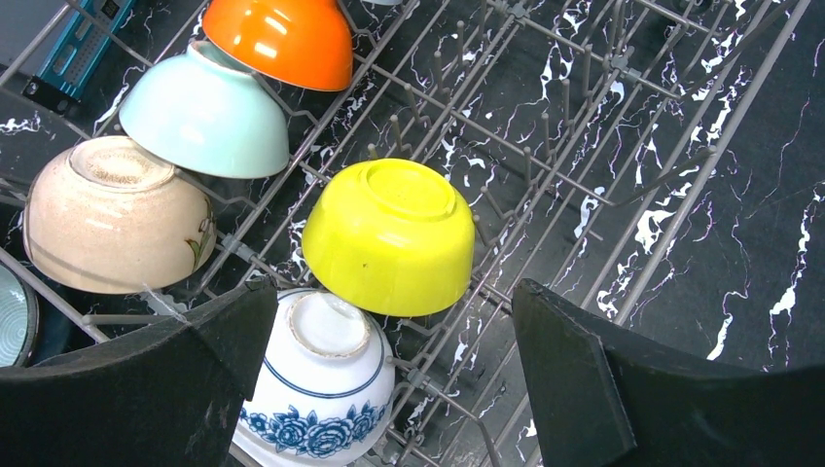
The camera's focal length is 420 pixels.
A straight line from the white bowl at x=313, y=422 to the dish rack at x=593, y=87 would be 37.1 cm long.
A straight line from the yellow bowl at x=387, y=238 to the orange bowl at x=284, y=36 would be 17.4 cm long.
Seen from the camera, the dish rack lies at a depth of 39.5 cm.
